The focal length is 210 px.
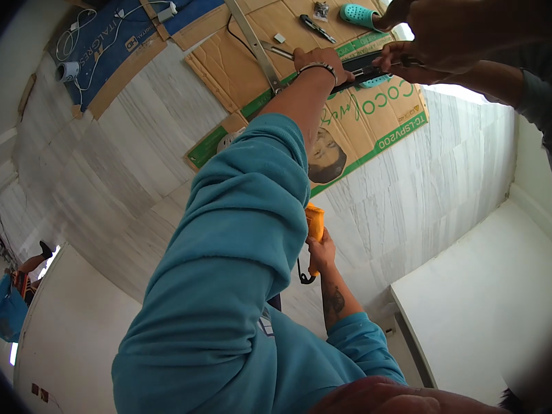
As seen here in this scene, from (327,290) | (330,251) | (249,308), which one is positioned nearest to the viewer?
(249,308)

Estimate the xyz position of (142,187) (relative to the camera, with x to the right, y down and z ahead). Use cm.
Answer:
(-68.2, -9.5, 93.4)

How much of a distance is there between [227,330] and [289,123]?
17.4 cm

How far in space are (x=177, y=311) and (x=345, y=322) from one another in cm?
37.3

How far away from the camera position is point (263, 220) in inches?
5.91

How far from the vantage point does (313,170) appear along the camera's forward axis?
982 millimetres

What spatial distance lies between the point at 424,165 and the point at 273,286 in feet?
4.192

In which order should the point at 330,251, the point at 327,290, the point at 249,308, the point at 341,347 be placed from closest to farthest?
the point at 249,308
the point at 341,347
the point at 327,290
the point at 330,251

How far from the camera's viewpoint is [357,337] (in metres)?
0.308

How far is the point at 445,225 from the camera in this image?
4.475 feet

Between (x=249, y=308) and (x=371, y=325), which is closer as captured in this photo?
(x=249, y=308)

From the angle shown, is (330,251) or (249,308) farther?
(330,251)

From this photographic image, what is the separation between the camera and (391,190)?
111.2 centimetres

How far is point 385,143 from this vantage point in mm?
925

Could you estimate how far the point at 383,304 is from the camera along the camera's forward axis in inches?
76.64

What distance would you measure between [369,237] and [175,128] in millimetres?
1287

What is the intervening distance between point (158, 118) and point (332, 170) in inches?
33.42

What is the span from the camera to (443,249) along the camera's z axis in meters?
1.566

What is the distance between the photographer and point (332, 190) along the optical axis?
1.074 meters

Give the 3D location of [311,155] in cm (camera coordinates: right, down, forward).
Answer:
(16.1, -23.2, 93.7)

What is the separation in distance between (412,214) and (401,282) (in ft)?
2.542

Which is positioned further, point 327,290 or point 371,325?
point 327,290

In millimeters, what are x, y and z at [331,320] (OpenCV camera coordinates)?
(115, 240, 393)
